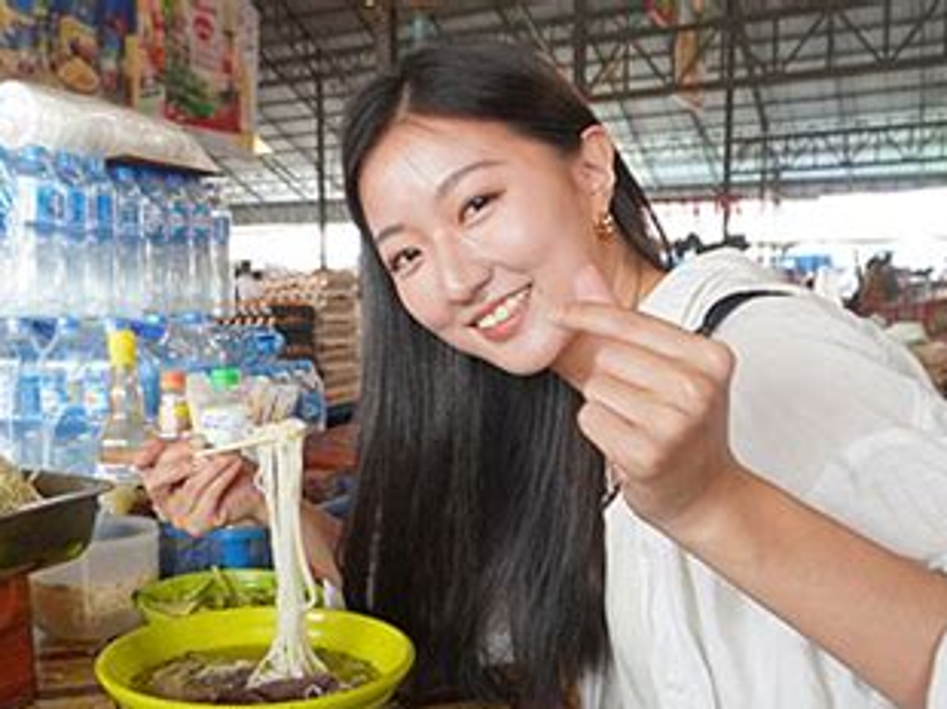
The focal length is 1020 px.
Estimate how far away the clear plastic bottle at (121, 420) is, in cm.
211.1
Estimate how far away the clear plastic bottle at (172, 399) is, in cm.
163.2
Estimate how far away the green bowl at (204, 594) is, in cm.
157.7
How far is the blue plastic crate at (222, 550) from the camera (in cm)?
191.6
